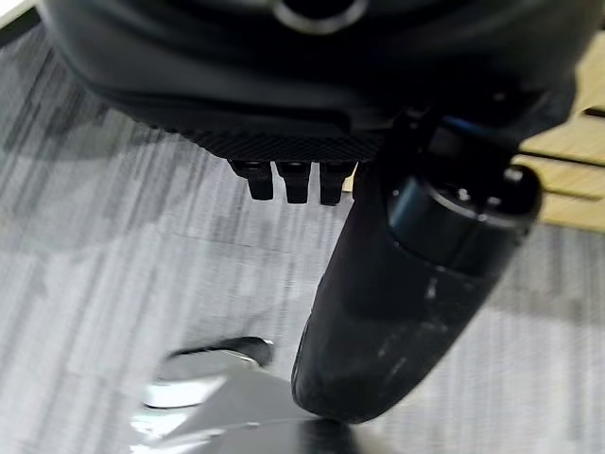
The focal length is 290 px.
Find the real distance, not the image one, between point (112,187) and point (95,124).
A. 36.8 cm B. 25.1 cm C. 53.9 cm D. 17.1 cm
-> D.
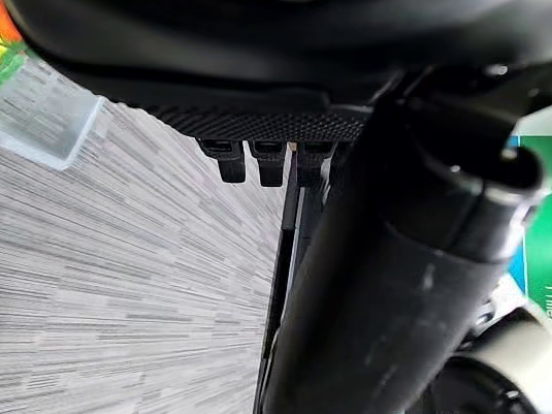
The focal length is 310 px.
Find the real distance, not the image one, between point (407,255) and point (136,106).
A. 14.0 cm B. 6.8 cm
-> B.
